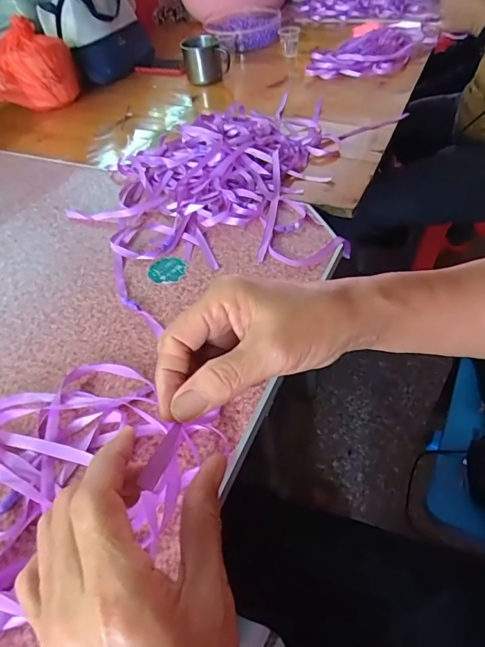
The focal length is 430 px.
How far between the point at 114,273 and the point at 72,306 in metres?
0.06

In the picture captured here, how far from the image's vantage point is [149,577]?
175mm

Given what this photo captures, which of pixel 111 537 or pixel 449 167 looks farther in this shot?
pixel 449 167

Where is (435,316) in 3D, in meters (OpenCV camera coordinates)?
(0.132, -0.006, 0.292)

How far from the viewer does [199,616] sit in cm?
18.3

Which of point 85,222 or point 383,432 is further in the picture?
point 383,432

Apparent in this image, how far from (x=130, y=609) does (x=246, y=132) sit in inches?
25.16

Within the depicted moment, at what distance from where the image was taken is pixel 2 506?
34.3cm

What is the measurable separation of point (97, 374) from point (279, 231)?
26.9 cm

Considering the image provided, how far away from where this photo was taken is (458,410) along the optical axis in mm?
717

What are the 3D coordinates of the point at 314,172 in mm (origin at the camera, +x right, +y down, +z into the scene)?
(107, -222, 612)

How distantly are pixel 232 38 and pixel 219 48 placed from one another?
13.7cm

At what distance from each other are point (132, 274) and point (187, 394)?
1.016ft

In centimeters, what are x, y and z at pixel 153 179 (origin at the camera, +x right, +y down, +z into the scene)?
(-13.3, -21.6, 62.4)

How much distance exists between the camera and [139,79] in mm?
963

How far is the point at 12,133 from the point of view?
830 millimetres

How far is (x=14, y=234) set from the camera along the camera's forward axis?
58.9 centimetres

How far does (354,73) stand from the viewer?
811 mm

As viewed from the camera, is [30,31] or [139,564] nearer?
[139,564]

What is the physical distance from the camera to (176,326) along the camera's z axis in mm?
243

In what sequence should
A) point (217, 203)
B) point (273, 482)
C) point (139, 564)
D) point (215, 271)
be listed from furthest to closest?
point (273, 482) > point (217, 203) > point (215, 271) > point (139, 564)

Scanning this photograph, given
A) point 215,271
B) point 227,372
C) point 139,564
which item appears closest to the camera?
point 139,564

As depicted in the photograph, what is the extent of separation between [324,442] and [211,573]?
0.95 meters
